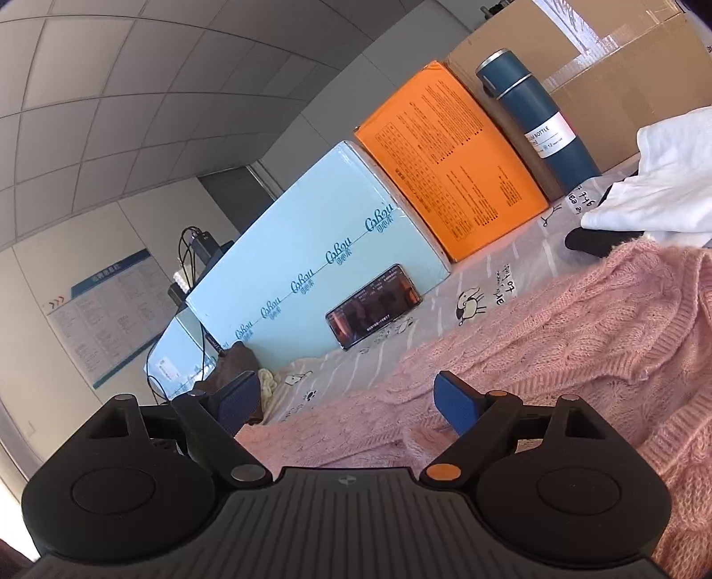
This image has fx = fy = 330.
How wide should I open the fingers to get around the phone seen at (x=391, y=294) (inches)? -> 2.8
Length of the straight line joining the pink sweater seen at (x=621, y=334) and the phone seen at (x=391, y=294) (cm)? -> 38.7
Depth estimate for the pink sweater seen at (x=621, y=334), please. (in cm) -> 13.2
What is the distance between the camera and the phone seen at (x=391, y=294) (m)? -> 0.511
